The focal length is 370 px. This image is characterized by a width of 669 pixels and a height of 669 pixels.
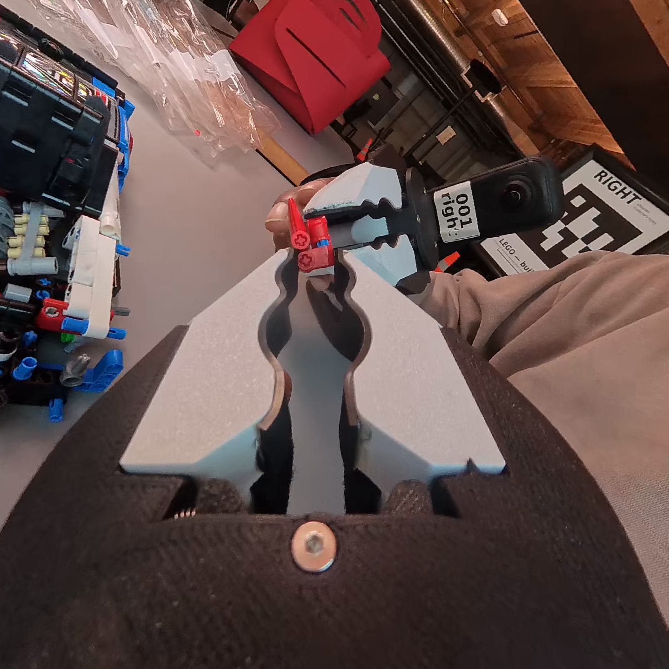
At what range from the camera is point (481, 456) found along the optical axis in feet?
0.23

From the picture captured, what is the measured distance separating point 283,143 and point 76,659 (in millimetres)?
771

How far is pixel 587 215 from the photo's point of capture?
0.74 metres

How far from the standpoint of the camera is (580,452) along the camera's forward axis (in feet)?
0.89

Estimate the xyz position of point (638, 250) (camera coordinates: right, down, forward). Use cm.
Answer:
(54.8, -15.9, 69.3)

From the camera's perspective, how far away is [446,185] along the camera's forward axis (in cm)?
26.9

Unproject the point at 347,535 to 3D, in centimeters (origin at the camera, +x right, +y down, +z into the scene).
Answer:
(0.1, 2.7, 5.5)

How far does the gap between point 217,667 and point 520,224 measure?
0.26 m

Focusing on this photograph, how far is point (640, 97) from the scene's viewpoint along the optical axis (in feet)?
11.50

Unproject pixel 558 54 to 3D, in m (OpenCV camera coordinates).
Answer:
(2.271, -2.873, 3.613)

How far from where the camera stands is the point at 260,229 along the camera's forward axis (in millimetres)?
427

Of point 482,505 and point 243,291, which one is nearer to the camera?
point 482,505

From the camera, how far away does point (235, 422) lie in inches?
2.86

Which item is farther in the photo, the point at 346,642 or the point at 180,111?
the point at 180,111

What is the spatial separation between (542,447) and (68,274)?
0.20 metres

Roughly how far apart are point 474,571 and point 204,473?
42 mm

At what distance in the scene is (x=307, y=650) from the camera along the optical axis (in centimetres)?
4.6

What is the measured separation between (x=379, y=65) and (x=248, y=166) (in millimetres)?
590

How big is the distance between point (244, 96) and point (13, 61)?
48.7 cm

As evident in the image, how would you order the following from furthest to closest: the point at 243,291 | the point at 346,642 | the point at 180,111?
the point at 180,111
the point at 243,291
the point at 346,642

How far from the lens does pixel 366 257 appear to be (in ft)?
0.57

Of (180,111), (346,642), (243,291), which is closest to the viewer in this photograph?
(346,642)
